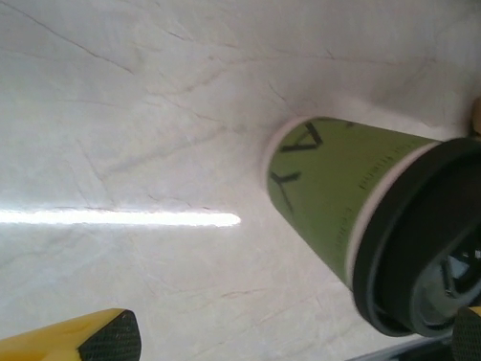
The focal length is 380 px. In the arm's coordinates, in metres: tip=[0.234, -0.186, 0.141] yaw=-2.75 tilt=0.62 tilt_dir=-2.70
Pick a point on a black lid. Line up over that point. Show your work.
Black lid: at (444, 231)
Where the gripper would land: (147, 172)
Offset right in the picture ≈ 0.061 m
Offset up in the picture ≈ 0.005 m (measured parallel to the ground, though from here the point appears below the landing spot)
Picture right, in the arm's axes = (cos(yaw), sin(yaw)) = (cos(-2.75), sin(-2.75)) = (-0.924, -0.382)
Picture up, in the arm's axes = (-sin(yaw), cos(yaw)) = (0.382, -0.924)
Move = offset right × picture right + offset up × picture up = 0.061 × (-0.924, -0.382) + 0.005 × (0.382, -0.924) = (-0.054, -0.028) m
New position = tip + move = (0.234, -0.186) + (-0.054, -0.028) = (0.180, -0.214) m
Length of the move = √((-0.054)² + (-0.028)²) = 0.061 m
Lined up to begin with (within 0.02 m)? 0.061 ≥ 0.02, so no
